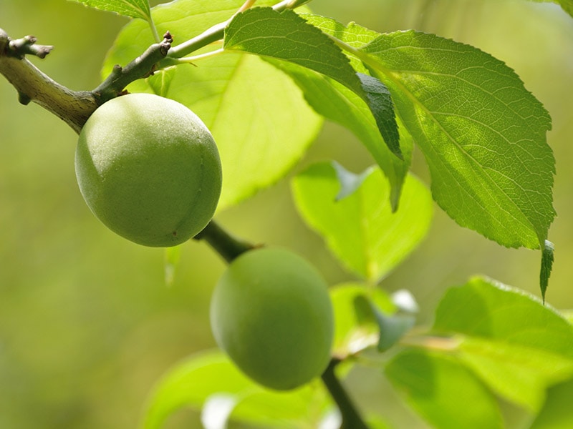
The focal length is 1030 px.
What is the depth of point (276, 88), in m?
0.315
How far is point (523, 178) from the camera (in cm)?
23.6
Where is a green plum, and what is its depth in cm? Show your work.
Position in the image: (148, 169)
Edge pixels: (104, 104), (193, 235)
Size in pixels = sqrt((193 - 104)**2 + (235 - 104)**2) = 158 px
Real size ~ 3.4 cm
Distance from the camera = focal length * real size / size in pixels = 1030 * 3.4 / 158 = 22.2 cm
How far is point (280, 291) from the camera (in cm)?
27.3
